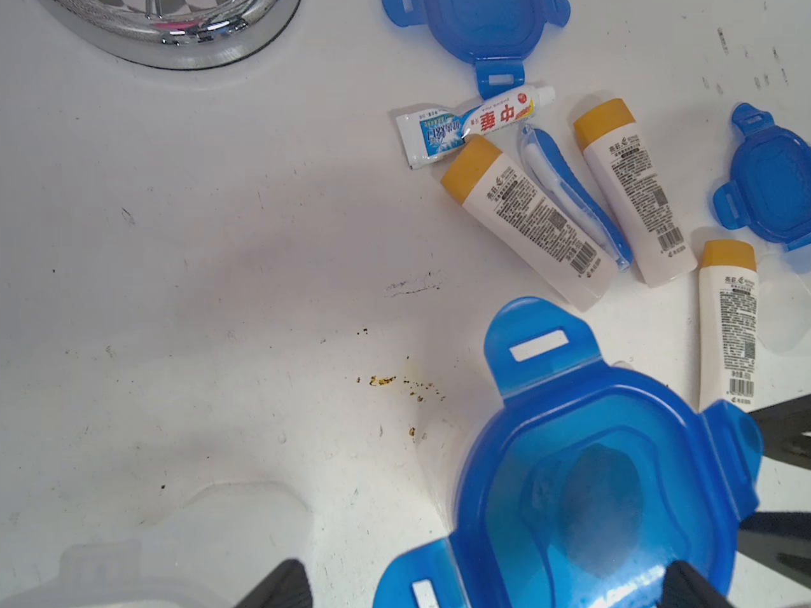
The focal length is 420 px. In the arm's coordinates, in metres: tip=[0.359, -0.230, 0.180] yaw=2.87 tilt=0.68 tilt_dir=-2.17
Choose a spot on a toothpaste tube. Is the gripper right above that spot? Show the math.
Toothpaste tube: at (434, 130)
Where the gripper would land: (445, 541)
Error right in the image ≈ 0.017 m (measured in the arm's xy plane; from this camera angle, the point appears left of the landing spot)
Error up in the image ≈ 0.194 m
Image right, in the arm's axes = (cos(yaw), sin(yaw)) = (cos(2.87), sin(2.87)) = (-0.963, 0.268)
Image up, in the arm's axes = (-sin(yaw), cos(yaw)) = (-0.268, -0.963)
Move = error right * image right + error up * image up = 0.017 * (-0.963, 0.268) + 0.194 * (-0.268, -0.963) = (-0.068, -0.182) m
Target = tip + move = (0.359, -0.230) + (-0.068, -0.182) = (0.291, -0.412) m
Length of the move = sqrt((-0.068)^2 + (-0.182)^2) = 0.194 m
Lined up (within 0.02 m)? 0.194 >= 0.02, so no
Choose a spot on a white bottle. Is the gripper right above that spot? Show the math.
White bottle: at (608, 130)
Where the gripper would land: (445, 541)
Error right in the image ≈ 0.130 m
Error up in the image ≈ 0.204 m
Image right, in the arm's axes = (cos(yaw), sin(yaw)) = (cos(2.87), sin(2.87)) = (-0.963, 0.268)
Image up, in the arm's axes = (-sin(yaw), cos(yaw)) = (-0.268, -0.963)
Move = error right * image right + error up * image up = 0.130 * (-0.963, 0.268) + 0.204 * (-0.268, -0.963) = (-0.180, -0.162) m
Target = tip + move = (0.359, -0.230) + (-0.180, -0.162) = (0.179, -0.392) m
Length of the move = sqrt((-0.180)^2 + (-0.162)^2) = 0.242 m
Lined up (within 0.02 m)? 0.242 >= 0.02, so no
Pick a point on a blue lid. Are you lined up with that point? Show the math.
Blue lid: at (485, 5)
Where the gripper would land: (445, 541)
Error right in the image ≈ 0.048 m
Error up in the image ≈ 0.281 m
Image right, in the arm's axes = (cos(yaw), sin(yaw)) = (cos(2.87), sin(2.87)) = (-0.963, 0.268)
Image up, in the arm's axes = (-sin(yaw), cos(yaw)) = (-0.268, -0.963)
Move = error right * image right + error up * image up = 0.048 * (-0.963, 0.268) + 0.281 * (-0.268, -0.963) = (-0.122, -0.258) m
Target = tip + move = (0.359, -0.230) + (-0.122, -0.258) = (0.237, -0.488) m
Length of the move = sqrt((-0.122)^2 + (-0.258)^2) = 0.285 m
Lined up (within 0.02 m)? 0.285 >= 0.02, so no
